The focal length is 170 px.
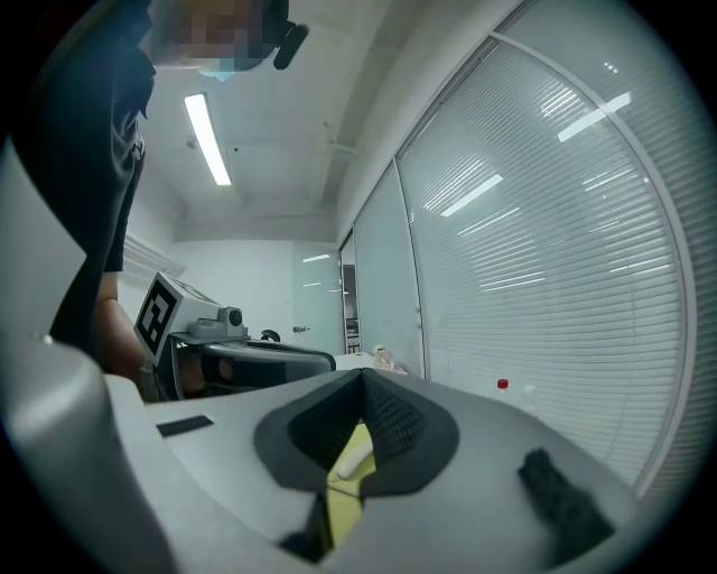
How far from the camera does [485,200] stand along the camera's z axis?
56.0 centimetres

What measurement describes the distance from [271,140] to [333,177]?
1193mm

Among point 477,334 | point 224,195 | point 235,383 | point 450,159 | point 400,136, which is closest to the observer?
point 235,383

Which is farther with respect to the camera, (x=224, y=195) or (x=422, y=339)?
(x=224, y=195)

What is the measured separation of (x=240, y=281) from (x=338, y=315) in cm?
172.2

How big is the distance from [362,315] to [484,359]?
1.355 m

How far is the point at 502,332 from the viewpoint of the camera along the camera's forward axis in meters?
0.524

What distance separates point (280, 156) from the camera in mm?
2023

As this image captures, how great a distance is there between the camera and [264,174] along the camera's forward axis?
2.273 metres

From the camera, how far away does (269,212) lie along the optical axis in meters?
2.831

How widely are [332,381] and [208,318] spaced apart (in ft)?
0.484

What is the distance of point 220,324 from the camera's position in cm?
13.8

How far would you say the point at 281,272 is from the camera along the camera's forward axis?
2.656 metres

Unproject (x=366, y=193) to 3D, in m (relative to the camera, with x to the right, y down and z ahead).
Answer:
(0.059, -0.989, 1.674)

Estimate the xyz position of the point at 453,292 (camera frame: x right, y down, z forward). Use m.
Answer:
(0.443, 0.028, 0.760)

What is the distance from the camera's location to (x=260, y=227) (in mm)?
2718

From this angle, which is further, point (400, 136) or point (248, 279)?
point (248, 279)
